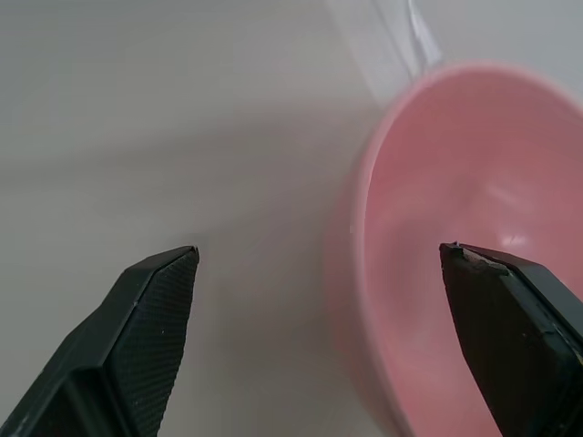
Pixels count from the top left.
Along the camera's viewing axis, point (376,17) is 185 mm out.
The estimated depth of point (467,175) from the camera is 157 mm.
Point (158,281) lies at roughly 76 mm from the camera.
Point (148,340) lies at roughly 70 mm from the camera.
In the depth comparison of point (367,85) and point (553,321), the closer one is point (553,321).
The picture puts point (171,298) at a depth of 83 mm.
